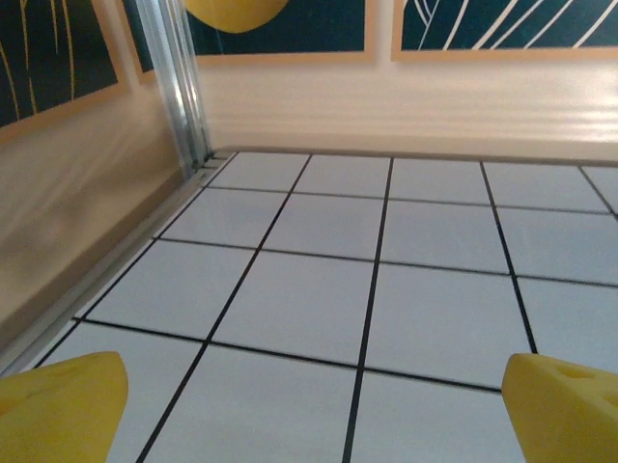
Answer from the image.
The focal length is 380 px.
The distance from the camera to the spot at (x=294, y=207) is 380 mm.
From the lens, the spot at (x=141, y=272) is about 311 mm away.
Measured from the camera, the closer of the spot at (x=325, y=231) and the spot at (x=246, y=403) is the spot at (x=246, y=403).
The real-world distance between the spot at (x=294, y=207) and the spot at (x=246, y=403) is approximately 209 mm.
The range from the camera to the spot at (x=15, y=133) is 307 mm.
